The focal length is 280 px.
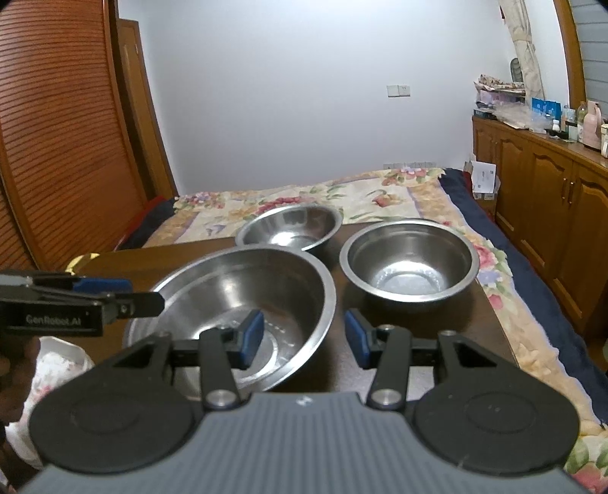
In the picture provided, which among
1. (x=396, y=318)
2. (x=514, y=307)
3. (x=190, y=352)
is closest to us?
(x=190, y=352)

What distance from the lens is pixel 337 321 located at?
0.814 ft

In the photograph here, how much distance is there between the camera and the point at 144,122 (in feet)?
5.96

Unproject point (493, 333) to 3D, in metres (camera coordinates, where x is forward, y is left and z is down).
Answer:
(0.193, -0.160, 0.071)

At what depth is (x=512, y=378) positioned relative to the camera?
0.06m

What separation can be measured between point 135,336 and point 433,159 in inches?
87.88

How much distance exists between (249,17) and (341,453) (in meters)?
2.33

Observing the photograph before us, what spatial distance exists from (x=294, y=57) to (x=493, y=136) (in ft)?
4.89

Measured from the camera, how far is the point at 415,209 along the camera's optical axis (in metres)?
1.01

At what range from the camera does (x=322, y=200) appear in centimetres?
122.1

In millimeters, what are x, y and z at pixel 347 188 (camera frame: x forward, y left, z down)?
(1295, -196, -291)

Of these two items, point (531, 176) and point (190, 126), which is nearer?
point (531, 176)

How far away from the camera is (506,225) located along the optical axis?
148.2 cm

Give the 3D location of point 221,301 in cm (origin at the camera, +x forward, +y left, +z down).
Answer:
(26.9, 8.4, 5.1)

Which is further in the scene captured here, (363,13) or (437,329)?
(363,13)

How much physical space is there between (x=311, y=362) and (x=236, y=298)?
3.95 inches

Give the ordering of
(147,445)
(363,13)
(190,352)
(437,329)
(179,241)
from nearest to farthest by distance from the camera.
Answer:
(147,445) → (190,352) → (437,329) → (179,241) → (363,13)

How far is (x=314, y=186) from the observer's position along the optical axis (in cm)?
140.5

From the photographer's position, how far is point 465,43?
1.41 metres

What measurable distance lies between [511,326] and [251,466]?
639 millimetres

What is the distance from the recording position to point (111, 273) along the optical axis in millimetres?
412

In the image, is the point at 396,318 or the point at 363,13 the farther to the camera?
the point at 363,13

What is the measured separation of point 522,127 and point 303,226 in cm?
158.2
